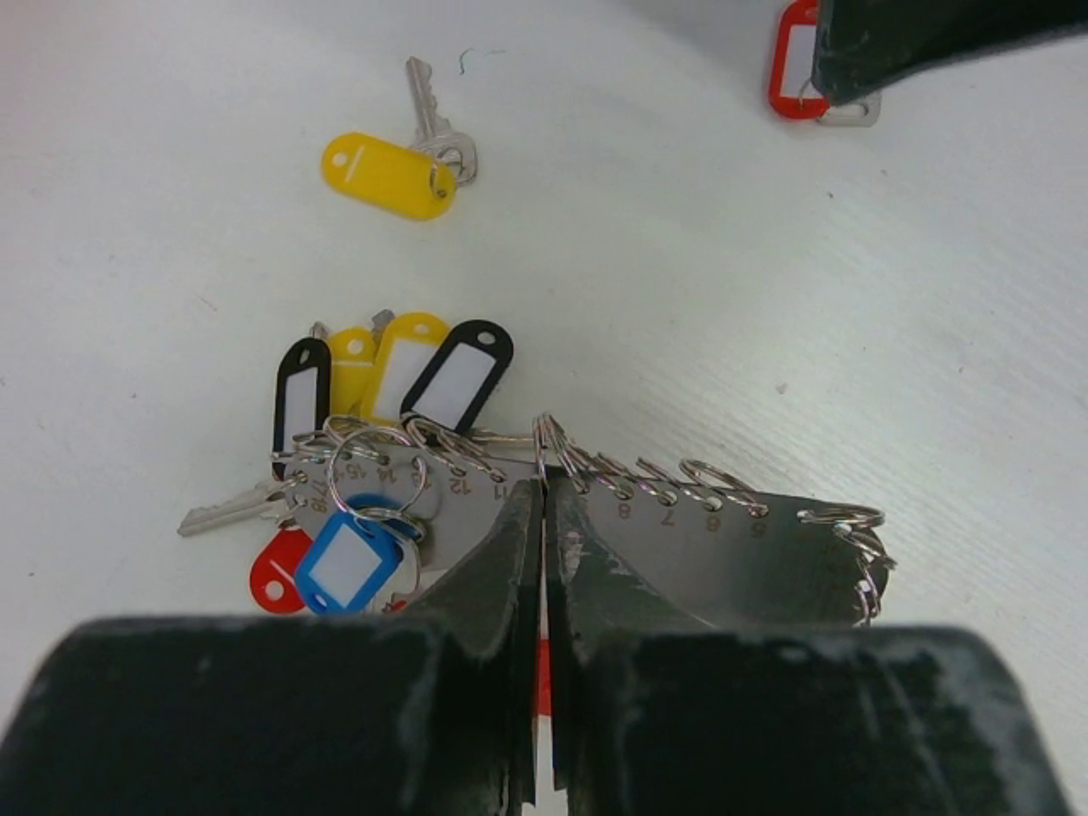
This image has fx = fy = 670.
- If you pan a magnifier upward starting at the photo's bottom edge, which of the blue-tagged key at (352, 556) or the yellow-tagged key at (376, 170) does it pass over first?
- The blue-tagged key.
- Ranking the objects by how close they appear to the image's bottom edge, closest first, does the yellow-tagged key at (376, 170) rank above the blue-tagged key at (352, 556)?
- No.
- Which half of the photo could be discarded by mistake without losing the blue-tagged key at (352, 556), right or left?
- Right.
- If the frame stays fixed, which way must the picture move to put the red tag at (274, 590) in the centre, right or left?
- Right.
